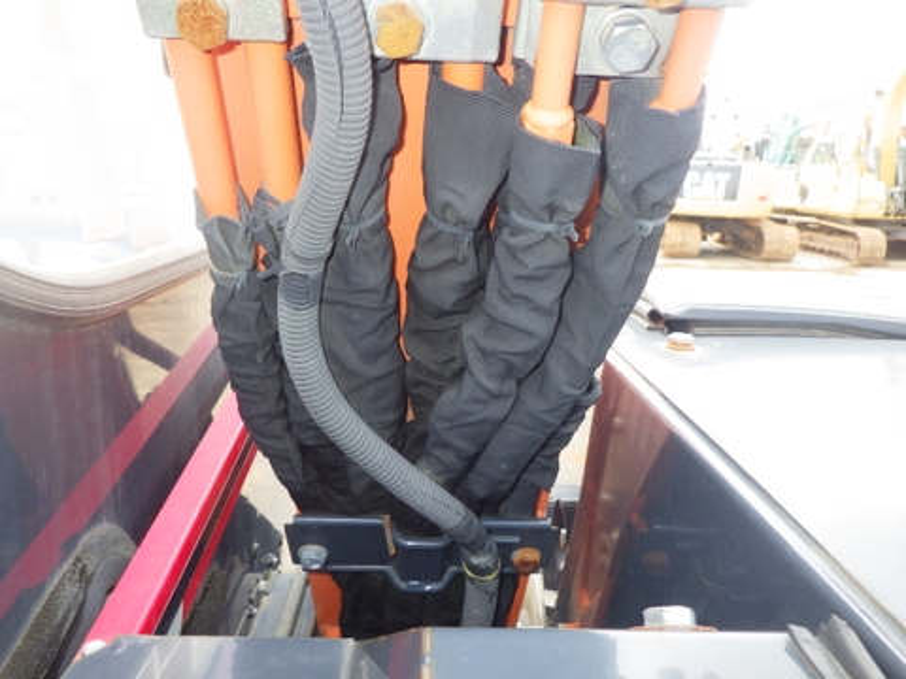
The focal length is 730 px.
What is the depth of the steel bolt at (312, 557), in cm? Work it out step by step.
Edges: (297, 555), (328, 555)
True size: about 3.8 cm
Size in pixels = 328 - 297 = 31 px
Distance = focal length * true size / size in pixels = 730 * 3.8 / 31 = 89.5 cm
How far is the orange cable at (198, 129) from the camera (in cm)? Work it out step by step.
Edges: (184, 39), (223, 216)
True size: about 13.9 cm
Size in pixels = sqrt((223 - 184)^2 + (216 - 39)^2) = 181 px
Distance = focal length * true size / size in pixels = 730 * 13.9 / 181 = 56.1 cm
